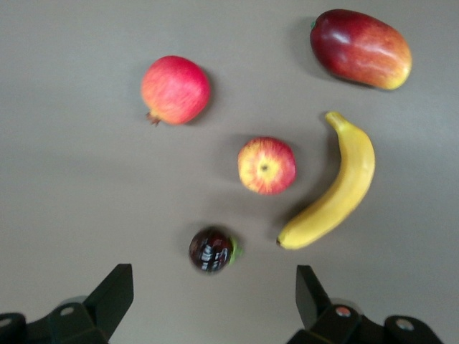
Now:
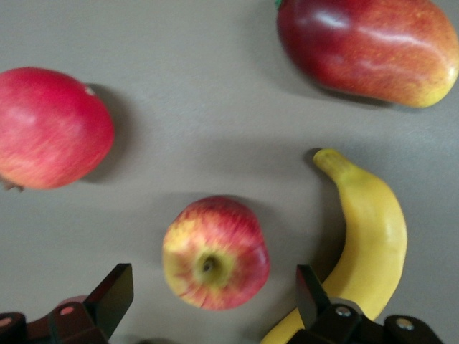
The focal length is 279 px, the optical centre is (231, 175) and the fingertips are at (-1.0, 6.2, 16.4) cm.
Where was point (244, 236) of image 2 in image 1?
[285, 154]
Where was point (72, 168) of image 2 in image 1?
[193, 113]
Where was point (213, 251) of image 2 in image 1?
[268, 160]
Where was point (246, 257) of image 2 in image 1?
[285, 165]
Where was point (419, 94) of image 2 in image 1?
[387, 82]
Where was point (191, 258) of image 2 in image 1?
[256, 163]
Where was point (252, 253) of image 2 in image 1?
[288, 163]
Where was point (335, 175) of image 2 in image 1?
[336, 127]
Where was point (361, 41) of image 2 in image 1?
[356, 51]
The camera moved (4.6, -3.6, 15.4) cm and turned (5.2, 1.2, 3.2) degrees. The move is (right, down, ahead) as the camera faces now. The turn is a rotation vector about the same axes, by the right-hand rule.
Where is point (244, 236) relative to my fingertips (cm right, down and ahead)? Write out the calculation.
Same point in image 1: (285, 154)
Lens distortion: small
With the camera's turn undone = (285, 154) rotated by (-5.2, -1.2, -3.2) degrees = (278, 177)
Disparity in y = 177 − 236 = -59 px
Pixels from centre = 177 − 175 = 2 px
Depth = (focal length × move down − pixels from centre × move ahead) / disparity = (279 × (-3.6) − 2 × 15.4) / (-59) = (-1004.4 − 30.8) / (-59) = -1035.2 / (-59) = 17.5 cm
Right of the camera = (x − centre x) × depth / focal length = (244 − 231) × 17.5 / 279 = 0.8 cm
Down from the camera = (y − centre y) × depth / focal length = (236 − 175) × 17.5 / 279 = 3.8 cm
From the fingertips = (right, down, depth) − fingertips = (0.8, 3.8, 17.5) − (-1.0, 6.2, 16.4) = (1.8, -2.4, 1.1) cm
Would the fingertips close on that exact spot? no
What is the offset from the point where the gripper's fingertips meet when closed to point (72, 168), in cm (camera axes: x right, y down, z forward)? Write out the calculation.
Same point in image 1: (193, 113)
Lens distortion: small
With the camera's turn undone = (193, 113) rotated by (-5.2, -1.2, -3.2) degrees = (185, 141)
Disparity in x = 185 − 72 = 113 px
Pixels from centre = 185 − 231 = -46 px
Depth = (focal length × move right − pixels from centre × move ahead) / disparity = (279 × 4.6 − (-46) × 15.4) / 113 = (1283.4 − (-708.4)) / 113 = 1991.8 / 113 = 17.6 cm
Right of the camera = (x − centre x) × depth / focal length = (72 − 231) × 17.6 / 279 = -10.0 cm
Down from the camera = (y − centre y) × depth / focal length = (168 − 175) × 17.6 / 279 = -0.4 cm
From the fingertips = (right, down, depth) − fingertips = (-10.0, -0.4, 17.6) − (-1.0, 6.2, 16.4) = (-9.0, -6.6, 1.2) cm
Would the fingertips close on that exact spot? no
